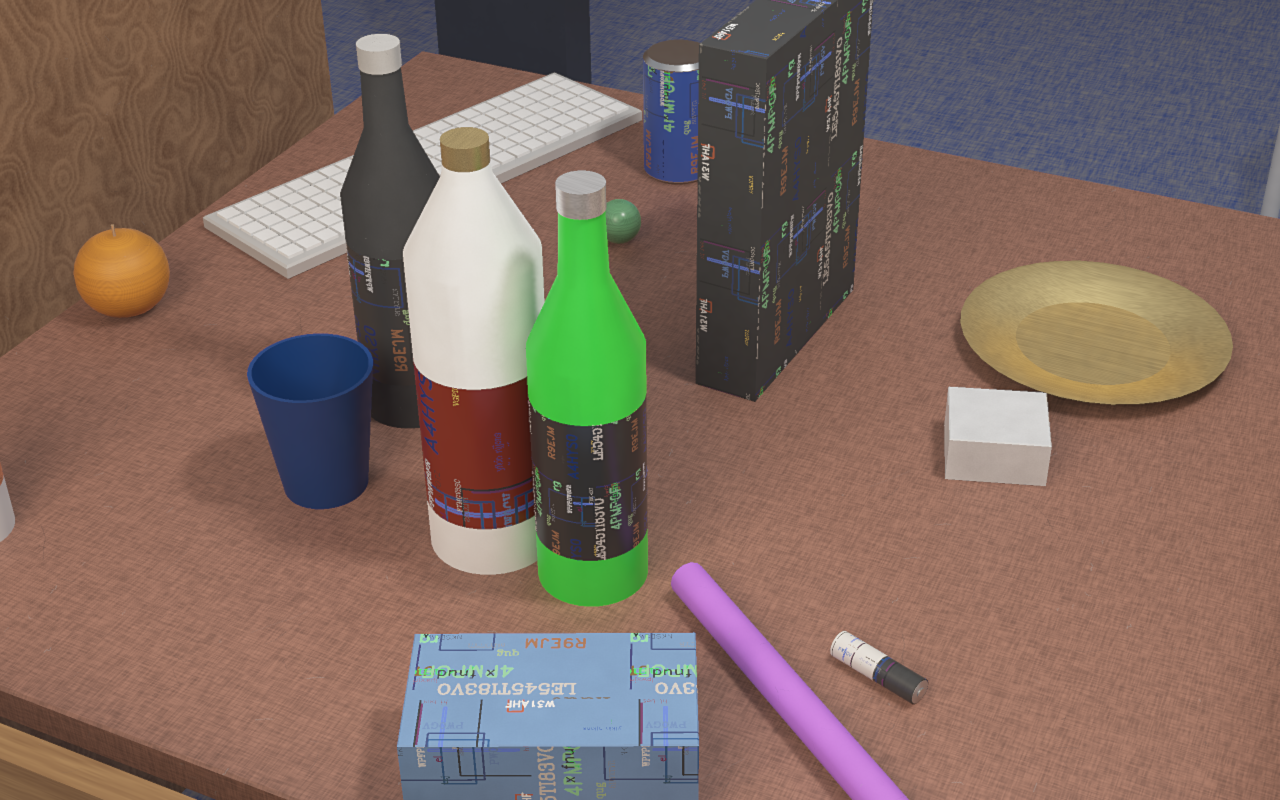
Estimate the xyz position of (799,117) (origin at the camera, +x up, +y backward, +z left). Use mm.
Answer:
(208, -1312, -117)

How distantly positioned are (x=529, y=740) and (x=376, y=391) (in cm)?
42.5

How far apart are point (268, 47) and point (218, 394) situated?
637mm

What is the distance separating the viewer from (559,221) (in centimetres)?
106.8

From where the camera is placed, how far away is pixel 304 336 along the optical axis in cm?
128.9

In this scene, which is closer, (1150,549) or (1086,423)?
(1150,549)

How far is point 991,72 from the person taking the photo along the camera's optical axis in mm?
3758

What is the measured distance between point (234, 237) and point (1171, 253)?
83.3 cm

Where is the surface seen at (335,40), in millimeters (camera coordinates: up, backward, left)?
(792, -3927, 671)

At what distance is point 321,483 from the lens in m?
1.273

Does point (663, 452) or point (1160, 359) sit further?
point (1160, 359)

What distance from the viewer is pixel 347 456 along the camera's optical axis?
4.156 ft

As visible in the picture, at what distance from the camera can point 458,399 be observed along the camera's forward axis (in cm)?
114.6

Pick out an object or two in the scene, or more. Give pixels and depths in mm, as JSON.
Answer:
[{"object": "bottle", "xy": [588, 415], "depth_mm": 1110}, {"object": "box", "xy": [551, 717], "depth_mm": 1026}]

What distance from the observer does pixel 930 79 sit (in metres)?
3.732

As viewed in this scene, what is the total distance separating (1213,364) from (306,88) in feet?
3.516

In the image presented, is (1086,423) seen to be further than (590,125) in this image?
No

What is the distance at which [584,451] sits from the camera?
1126 millimetres
